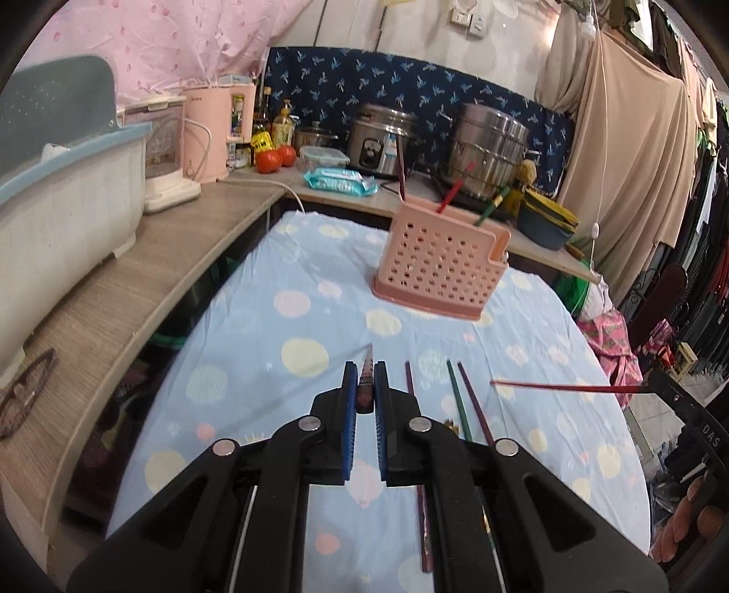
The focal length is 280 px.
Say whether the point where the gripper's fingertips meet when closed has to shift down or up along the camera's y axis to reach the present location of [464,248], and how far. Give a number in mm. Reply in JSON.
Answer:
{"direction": "up", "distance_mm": 99}

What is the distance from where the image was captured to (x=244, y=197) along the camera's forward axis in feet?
1.694

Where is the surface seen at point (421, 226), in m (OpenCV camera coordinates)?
(0.072, -0.090, 0.351)

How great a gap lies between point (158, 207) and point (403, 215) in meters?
0.435

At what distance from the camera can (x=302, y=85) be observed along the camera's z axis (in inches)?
37.85

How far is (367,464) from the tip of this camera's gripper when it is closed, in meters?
0.148

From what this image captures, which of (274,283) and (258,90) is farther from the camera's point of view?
(258,90)

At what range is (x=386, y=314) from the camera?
1.267ft

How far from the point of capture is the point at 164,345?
10.43 inches

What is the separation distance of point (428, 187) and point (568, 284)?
0.691 m

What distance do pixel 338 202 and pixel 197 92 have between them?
1.496 ft

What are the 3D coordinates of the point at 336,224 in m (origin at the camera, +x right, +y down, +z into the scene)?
(-0.061, -0.153, 0.588)

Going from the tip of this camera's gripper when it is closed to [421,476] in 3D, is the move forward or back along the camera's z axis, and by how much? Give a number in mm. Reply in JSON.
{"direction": "back", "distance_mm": 68}

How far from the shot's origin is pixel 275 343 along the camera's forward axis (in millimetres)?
304

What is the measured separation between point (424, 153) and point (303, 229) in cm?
89.4

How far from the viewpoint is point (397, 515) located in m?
0.185

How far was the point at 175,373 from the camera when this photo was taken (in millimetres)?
237

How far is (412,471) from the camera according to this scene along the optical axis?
0.062 meters

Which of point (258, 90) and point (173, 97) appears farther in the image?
point (258, 90)

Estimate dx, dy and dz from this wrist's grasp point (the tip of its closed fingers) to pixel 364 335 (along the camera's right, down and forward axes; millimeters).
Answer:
(-1, 15, 216)

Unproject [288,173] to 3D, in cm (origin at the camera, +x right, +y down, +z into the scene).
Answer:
(-24.3, -38.6, 80.1)

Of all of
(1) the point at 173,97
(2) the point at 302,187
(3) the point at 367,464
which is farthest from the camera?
(2) the point at 302,187

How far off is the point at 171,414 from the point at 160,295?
0.438ft

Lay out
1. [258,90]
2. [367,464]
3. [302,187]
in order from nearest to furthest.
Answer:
1. [367,464]
2. [302,187]
3. [258,90]

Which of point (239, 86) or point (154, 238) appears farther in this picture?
point (239, 86)

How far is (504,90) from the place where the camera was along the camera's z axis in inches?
34.38

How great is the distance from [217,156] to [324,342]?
534 millimetres
